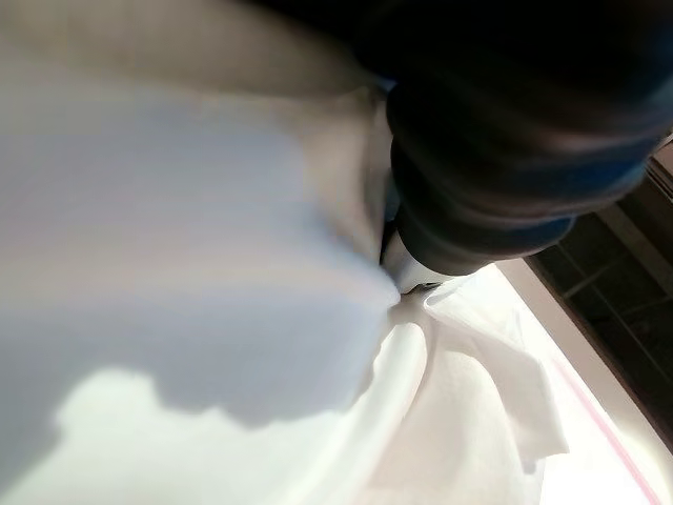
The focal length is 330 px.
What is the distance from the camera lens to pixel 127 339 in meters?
0.099

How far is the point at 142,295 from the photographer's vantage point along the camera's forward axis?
3.92 inches

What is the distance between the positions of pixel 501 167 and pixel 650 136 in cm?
2.8

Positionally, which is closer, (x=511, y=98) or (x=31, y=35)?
(x=511, y=98)

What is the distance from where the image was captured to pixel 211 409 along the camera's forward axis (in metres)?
0.106

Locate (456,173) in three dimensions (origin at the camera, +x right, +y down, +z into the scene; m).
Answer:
(0.028, -0.025, 0.083)

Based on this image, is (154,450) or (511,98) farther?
(154,450)

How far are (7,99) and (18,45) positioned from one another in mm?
18

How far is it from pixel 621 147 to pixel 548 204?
0.018 metres

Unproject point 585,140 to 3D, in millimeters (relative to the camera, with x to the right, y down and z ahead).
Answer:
(48, -26, 66)

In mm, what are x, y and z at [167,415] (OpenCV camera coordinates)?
(-55, 44, 103)

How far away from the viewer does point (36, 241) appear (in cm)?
8.6

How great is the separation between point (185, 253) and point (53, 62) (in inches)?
2.55

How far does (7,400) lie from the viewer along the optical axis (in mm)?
83

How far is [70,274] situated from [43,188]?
2.4 centimetres

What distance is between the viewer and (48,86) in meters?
0.094

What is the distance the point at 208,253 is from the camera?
0.102 metres

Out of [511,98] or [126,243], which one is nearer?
[511,98]

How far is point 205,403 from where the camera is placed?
4.17 inches

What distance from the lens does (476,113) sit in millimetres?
72
